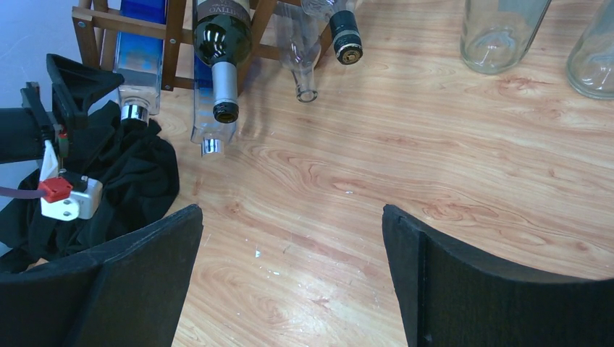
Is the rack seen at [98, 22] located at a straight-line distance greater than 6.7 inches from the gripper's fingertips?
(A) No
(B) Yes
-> (B) Yes
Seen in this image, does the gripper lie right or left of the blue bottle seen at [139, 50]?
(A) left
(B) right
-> (B) right
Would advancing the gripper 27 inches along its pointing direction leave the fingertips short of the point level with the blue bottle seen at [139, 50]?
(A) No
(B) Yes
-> (A) No
